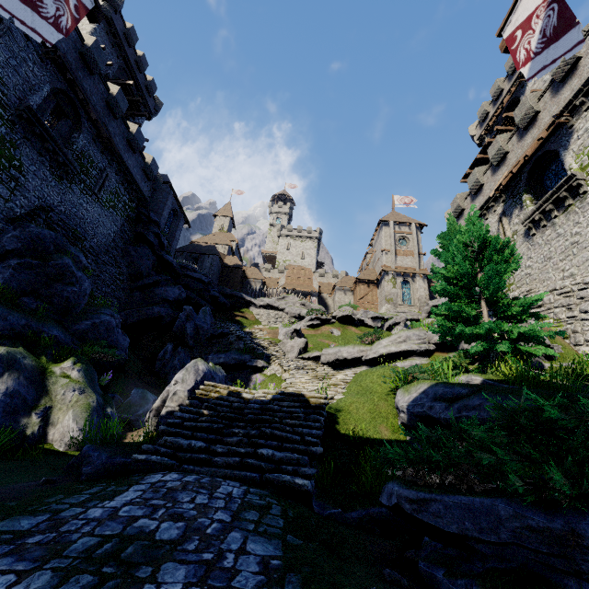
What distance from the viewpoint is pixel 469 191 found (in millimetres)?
26719

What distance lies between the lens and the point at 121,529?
3287 millimetres

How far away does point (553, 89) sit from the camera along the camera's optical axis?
1811 centimetres

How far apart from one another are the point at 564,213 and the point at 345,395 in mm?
16902

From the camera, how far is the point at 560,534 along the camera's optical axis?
2.74 meters

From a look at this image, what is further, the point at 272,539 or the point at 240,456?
the point at 240,456

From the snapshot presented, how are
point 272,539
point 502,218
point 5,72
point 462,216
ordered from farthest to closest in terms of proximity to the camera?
point 462,216
point 502,218
point 5,72
point 272,539

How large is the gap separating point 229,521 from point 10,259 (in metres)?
16.6

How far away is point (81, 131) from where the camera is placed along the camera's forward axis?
65.0 feet

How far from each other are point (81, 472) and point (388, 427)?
7.73 meters

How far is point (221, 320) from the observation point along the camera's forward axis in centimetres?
2700

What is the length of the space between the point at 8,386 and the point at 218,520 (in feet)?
28.3

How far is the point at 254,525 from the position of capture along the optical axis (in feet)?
12.2

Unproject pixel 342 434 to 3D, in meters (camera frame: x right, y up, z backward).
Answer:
(1.40, -4.06, -8.52)

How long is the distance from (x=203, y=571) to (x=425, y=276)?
43.8m

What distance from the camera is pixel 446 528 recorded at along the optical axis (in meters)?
3.28

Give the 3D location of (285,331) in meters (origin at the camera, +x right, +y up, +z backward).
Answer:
(-0.74, -3.17, -25.08)

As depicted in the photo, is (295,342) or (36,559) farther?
(295,342)

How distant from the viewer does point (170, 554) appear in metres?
2.91

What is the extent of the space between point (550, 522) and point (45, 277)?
18631 millimetres

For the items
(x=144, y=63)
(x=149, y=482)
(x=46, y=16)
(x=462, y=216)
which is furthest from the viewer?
(x=144, y=63)

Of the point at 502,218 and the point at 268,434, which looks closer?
the point at 268,434

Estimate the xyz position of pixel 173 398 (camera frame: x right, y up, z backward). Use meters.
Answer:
(-3.52, -3.04, -8.57)
